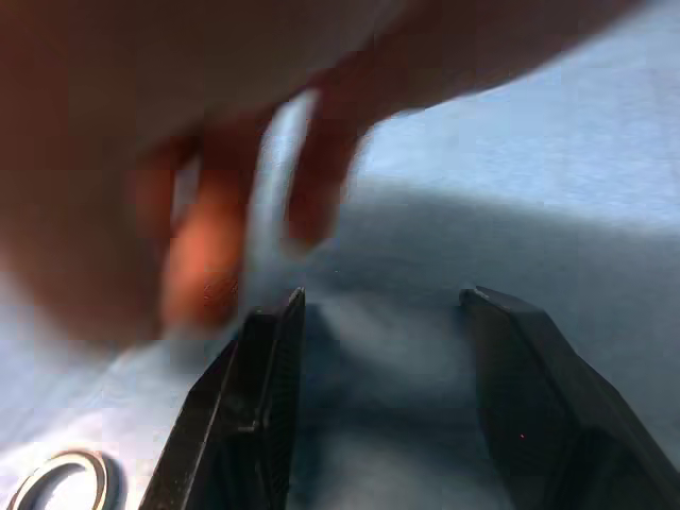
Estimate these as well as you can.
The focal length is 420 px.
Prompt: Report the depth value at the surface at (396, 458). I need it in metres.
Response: 0.087 m

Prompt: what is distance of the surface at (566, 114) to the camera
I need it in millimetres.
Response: 181 mm

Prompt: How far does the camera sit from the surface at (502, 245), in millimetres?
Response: 132 mm

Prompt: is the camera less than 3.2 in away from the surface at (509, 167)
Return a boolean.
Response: false

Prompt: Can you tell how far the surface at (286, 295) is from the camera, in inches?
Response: 4.7 in

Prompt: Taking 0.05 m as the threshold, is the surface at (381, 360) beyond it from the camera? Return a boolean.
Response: true

